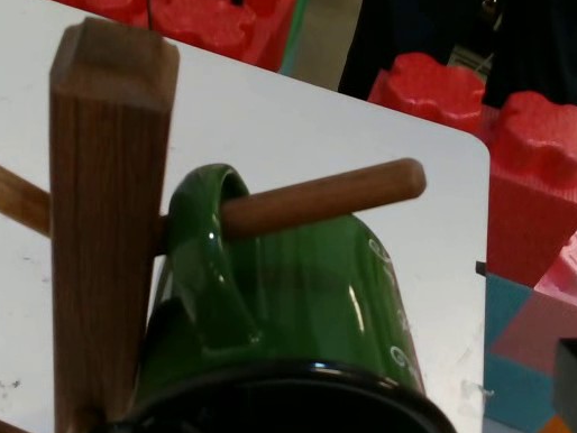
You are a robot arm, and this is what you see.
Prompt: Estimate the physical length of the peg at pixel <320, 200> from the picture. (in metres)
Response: 0.05 m.

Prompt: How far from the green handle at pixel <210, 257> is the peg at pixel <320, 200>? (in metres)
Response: 0.03 m.

